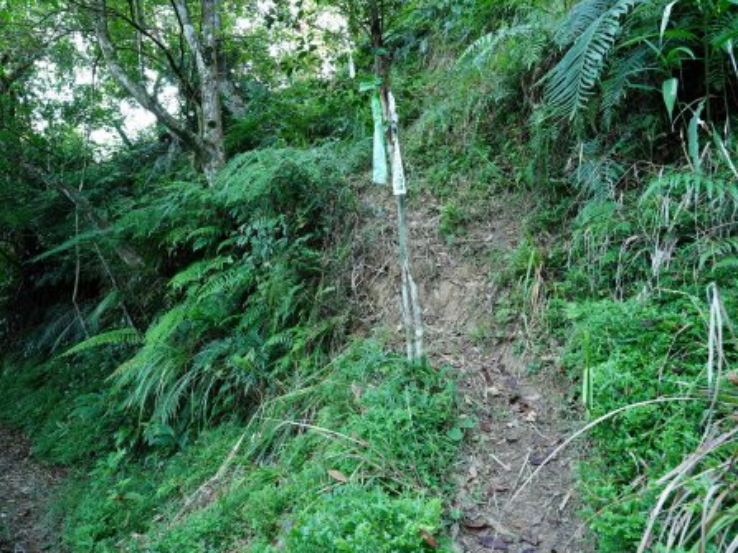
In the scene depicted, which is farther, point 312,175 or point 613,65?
point 312,175

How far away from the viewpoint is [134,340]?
573 centimetres

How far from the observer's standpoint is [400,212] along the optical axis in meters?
3.29

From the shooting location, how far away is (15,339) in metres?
8.66

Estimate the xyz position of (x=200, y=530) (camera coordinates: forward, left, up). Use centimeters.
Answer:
(321, 103, -155)

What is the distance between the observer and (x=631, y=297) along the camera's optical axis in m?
2.99

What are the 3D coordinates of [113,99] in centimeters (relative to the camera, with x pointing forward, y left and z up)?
(954, 460, 316)

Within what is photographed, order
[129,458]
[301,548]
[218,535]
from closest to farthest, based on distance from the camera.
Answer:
[301,548] < [218,535] < [129,458]

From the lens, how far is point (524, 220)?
3978mm

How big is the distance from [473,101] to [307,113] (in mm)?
2348

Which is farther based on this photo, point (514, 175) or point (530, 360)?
point (514, 175)

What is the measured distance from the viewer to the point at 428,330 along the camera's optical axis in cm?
387

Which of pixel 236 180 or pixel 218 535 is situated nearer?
pixel 218 535

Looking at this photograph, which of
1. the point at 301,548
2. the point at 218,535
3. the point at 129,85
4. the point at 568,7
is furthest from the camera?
the point at 129,85

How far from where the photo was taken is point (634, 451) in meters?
2.27

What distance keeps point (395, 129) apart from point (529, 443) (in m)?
1.93

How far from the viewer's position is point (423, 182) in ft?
16.4

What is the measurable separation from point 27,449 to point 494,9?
22.9ft

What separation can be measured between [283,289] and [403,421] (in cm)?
200

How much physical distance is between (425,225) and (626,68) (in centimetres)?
180

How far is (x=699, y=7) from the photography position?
3.10 metres

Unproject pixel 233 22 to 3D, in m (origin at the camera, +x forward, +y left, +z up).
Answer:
(9.27, 2.33, 4.35)

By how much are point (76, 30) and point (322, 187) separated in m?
4.50
